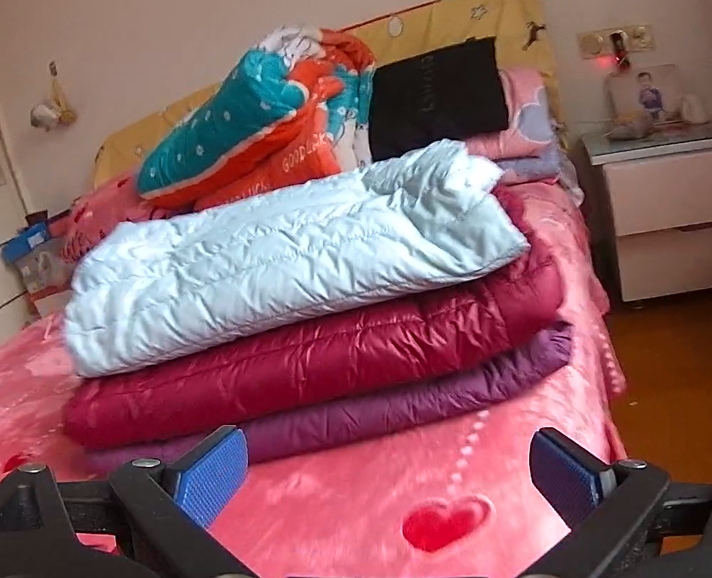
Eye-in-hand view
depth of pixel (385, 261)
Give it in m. About 0.45 meters.
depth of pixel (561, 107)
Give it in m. About 1.53 meters.
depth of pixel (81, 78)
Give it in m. About 2.08 meters.
